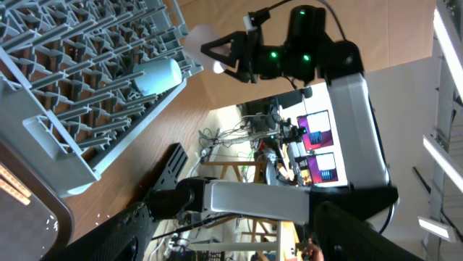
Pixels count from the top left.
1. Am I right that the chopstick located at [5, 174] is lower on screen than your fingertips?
No.
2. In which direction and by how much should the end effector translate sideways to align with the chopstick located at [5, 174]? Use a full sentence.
The lateral move that lines the hand up with the chopstick located at [5, 174] is 29.3 cm left.
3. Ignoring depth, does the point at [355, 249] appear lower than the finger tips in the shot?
Yes.
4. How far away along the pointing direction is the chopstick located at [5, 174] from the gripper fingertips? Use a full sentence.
Depth-wise, along the approach, the chopstick located at [5, 174] lies in front of the fingers by 17.3 cm.
